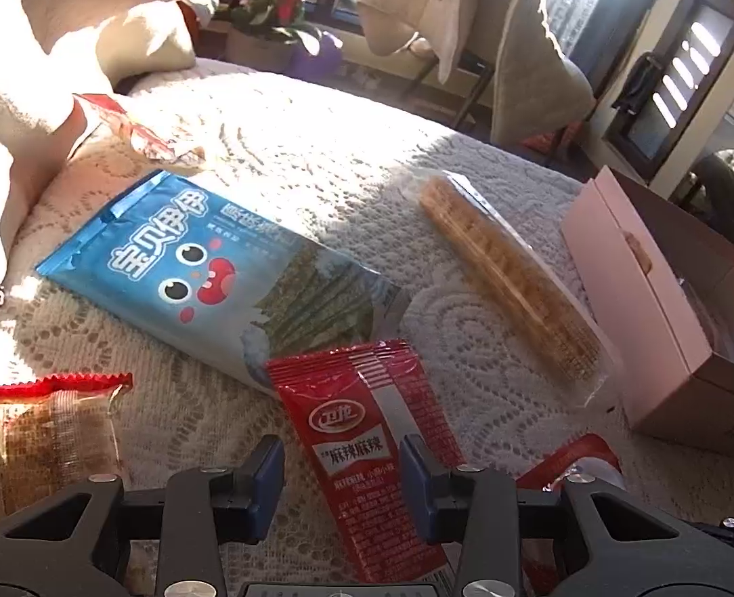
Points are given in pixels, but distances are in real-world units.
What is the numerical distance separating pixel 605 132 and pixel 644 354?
2292mm

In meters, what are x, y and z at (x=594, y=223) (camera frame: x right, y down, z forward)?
(0.168, -0.057, 0.346)

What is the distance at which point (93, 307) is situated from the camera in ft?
0.597

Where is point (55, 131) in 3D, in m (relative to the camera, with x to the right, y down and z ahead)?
(-0.150, -0.083, 0.203)

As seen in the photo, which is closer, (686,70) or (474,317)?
(474,317)

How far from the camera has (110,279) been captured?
183 mm

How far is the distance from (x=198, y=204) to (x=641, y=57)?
7.738 ft

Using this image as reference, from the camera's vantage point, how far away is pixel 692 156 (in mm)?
1647

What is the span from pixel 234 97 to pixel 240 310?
229 millimetres

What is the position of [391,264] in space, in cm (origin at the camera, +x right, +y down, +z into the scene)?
(1.3, -1.9, 27.7)

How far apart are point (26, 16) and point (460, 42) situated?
1534mm

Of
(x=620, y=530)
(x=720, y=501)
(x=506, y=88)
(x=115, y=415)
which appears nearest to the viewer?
(x=620, y=530)

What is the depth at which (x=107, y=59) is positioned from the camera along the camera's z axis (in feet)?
0.912

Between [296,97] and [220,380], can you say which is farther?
[296,97]

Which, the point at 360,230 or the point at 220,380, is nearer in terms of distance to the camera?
the point at 220,380

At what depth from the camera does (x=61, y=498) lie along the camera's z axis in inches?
2.96

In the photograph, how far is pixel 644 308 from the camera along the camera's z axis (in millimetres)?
272

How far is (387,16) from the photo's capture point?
1679 mm

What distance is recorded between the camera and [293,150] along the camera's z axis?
0.326 meters

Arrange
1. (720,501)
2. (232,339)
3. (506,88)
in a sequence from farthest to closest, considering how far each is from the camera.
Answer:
(506,88)
(720,501)
(232,339)

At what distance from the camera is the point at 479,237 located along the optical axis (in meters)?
0.280

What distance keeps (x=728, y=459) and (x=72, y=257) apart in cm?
40.5
